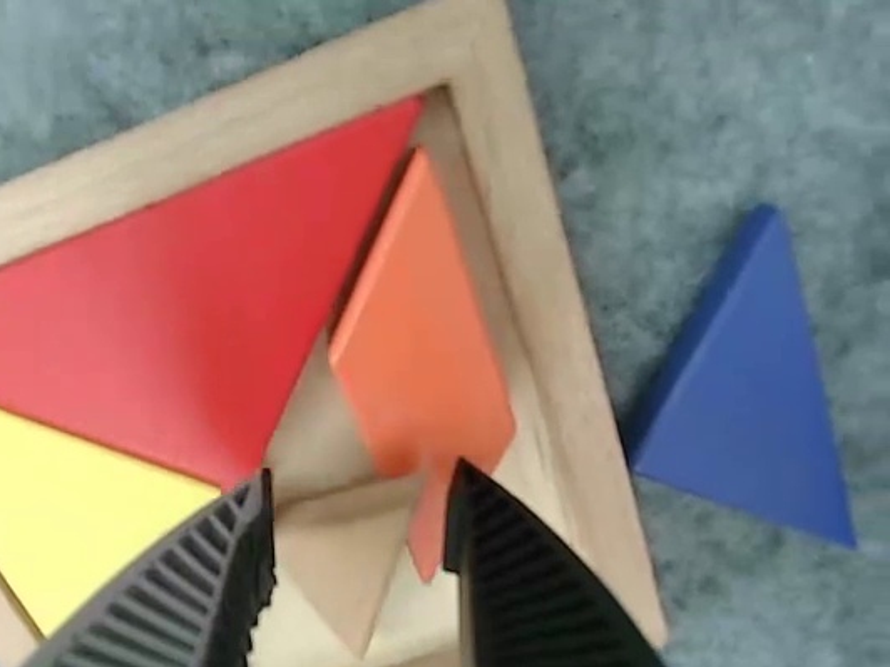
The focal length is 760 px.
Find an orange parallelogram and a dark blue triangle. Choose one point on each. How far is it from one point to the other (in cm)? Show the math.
Orange parallelogram: at (422, 358), depth ≈ 11.6 cm
Dark blue triangle: at (748, 393), depth ≈ 12.5 cm
Difference in the image plane ≈ 5.4 cm
Depth difference = 12.5 - 11.6 = 0.9 cm
Distance = sqrt(difference in the image plane^2 + depth difference^2) = sqrt(5.4^2 + 0.9^2) = 5.5 cm
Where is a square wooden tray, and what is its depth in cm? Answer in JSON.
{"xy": [547, 251], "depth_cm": 11.2}
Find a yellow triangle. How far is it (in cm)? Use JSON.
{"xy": [39, 504], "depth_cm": 12.7}
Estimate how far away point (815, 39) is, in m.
0.110
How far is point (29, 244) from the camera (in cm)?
10.9
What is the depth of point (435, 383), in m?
0.118
